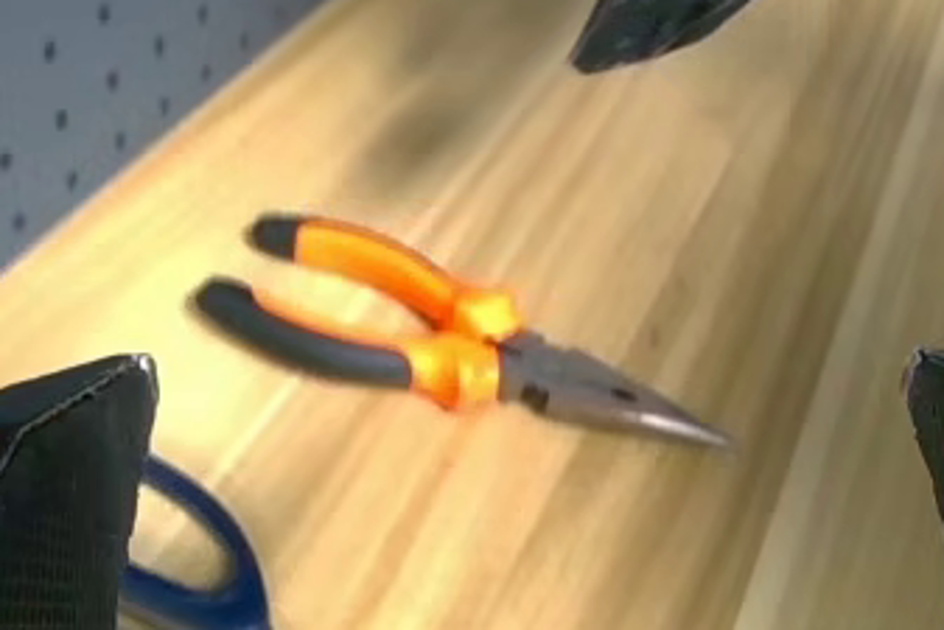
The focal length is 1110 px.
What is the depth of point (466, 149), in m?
0.397
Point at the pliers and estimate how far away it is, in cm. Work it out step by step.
Pixel: (477, 357)
Edge pixels: (451, 408), (491, 288)
Apparent size = sqrt((491 - 451)**2 + (408 - 288)**2) = 126 px
True size ~ 3.9 cm
Distance = focal length * true size / apparent size = 1110 * 3.9 / 126 = 34.4 cm
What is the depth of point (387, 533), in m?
0.288
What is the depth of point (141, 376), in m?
0.103
